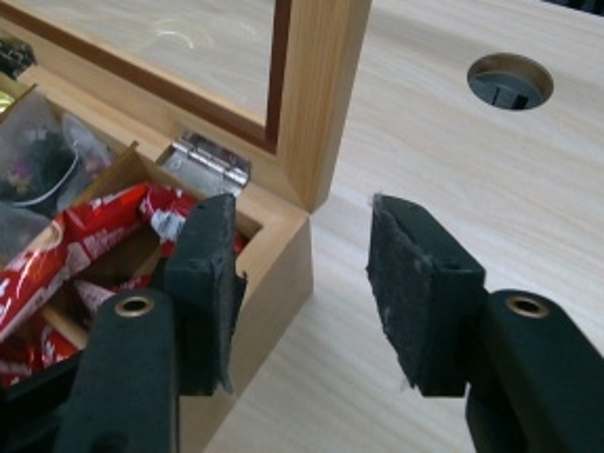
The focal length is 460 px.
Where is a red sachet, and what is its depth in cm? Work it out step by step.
Pixel: (83, 232)
Edge pixels: (19, 255), (53, 292)
Size in the image = √((53 − 19)² + (292 − 255)²) = 50 px
Physical size ≈ 1.7 cm
Depth = focal length × physical size / size in the image = 460 × 1.7 / 50 = 15.6 cm
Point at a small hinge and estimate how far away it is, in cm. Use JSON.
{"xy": [211, 167], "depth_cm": 18.1}
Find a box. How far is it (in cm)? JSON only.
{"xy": [224, 104], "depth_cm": 17.4}
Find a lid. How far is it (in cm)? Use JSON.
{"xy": [219, 26], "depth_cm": 34.2}
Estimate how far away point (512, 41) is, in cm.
30.2
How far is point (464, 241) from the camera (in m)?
0.232
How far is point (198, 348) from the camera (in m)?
0.074
